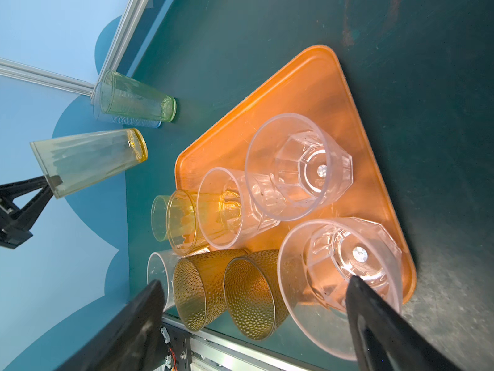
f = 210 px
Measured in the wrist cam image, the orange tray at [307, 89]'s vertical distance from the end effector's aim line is 5.4 centimeters up.
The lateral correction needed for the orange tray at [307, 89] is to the right.
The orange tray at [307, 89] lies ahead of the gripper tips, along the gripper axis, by 21.7 centimeters.
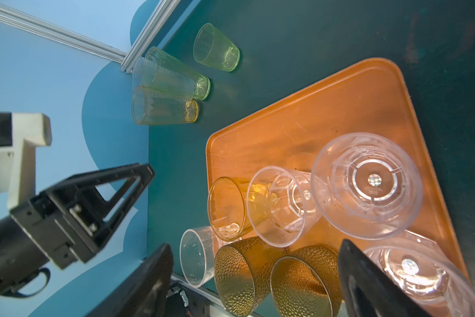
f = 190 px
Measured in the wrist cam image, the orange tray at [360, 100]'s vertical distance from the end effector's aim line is 2.2 centimeters up.
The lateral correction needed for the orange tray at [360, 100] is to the right.
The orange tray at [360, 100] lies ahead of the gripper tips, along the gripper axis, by 18.4 centimeters.
